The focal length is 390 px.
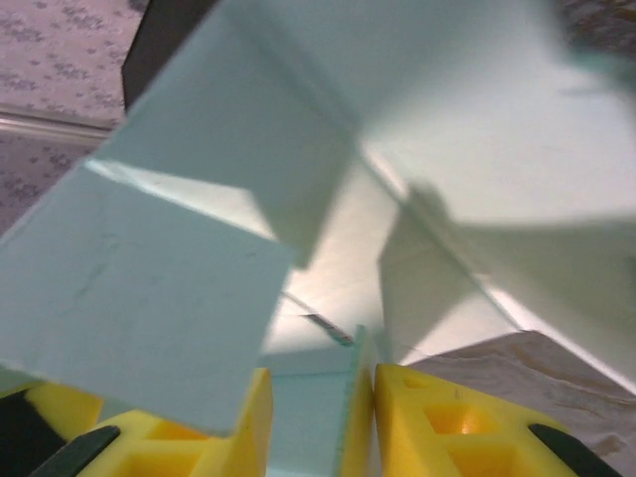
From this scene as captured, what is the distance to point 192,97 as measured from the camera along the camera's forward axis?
0.213ft

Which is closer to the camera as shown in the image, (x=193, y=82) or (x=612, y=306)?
(x=193, y=82)

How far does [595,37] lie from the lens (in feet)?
0.519

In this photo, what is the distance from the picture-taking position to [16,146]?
2.189ft

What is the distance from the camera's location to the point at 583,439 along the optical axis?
0.162 m

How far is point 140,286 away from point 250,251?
0.020m

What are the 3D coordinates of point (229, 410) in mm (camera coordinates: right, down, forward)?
(-13, 26, 58)

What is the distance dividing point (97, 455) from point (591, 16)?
0.217 metres

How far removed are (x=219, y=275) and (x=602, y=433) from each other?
6.95 inches

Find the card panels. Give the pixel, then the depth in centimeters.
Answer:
(149,298), 6.3 centimeters

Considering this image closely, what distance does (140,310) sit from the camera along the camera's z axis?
62 millimetres

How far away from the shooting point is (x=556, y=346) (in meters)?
0.170

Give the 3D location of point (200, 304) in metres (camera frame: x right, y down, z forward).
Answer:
(-0.020, 0.011, 0.064)

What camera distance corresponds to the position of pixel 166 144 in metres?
0.070

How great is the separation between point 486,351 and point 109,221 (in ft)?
0.608

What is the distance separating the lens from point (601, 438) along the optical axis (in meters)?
0.158

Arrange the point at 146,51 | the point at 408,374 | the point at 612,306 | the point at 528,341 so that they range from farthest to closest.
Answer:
the point at 146,51, the point at 528,341, the point at 612,306, the point at 408,374

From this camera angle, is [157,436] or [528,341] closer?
[157,436]
